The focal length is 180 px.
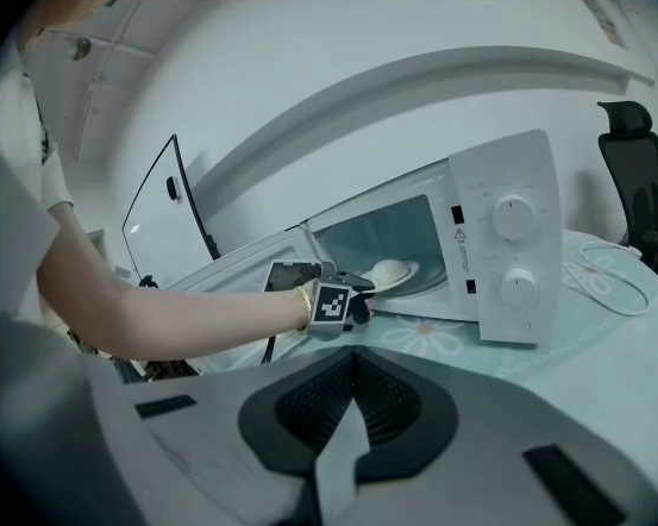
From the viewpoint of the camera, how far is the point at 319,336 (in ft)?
0.725

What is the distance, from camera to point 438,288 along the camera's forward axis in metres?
0.292

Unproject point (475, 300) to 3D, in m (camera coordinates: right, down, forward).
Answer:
(0.205, 0.057, 0.204)

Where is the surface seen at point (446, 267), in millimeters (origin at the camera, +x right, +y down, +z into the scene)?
(165, 8, 221)

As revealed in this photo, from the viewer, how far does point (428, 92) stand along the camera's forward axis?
0.538m

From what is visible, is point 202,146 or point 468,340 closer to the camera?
point 468,340

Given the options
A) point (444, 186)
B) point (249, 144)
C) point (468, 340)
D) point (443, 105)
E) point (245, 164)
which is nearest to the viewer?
point (444, 186)

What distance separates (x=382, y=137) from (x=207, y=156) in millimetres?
899

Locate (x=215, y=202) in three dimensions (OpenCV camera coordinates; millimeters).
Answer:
(-734, -374, 1042)

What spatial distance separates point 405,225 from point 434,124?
565 mm

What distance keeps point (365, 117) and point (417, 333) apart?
881 mm

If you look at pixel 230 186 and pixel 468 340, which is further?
pixel 230 186

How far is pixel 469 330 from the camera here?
8.98 inches

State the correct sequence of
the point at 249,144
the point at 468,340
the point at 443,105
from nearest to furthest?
the point at 468,340 → the point at 443,105 → the point at 249,144

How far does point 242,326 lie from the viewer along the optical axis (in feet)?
0.618

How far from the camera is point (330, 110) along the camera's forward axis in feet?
2.247

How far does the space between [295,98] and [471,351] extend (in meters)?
0.973

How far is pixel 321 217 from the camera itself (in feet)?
1.214

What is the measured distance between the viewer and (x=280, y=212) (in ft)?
3.091

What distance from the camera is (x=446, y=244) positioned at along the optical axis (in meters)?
0.207

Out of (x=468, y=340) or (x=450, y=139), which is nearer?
(x=468, y=340)

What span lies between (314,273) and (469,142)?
0.895 m

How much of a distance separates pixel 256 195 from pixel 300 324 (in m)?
0.931
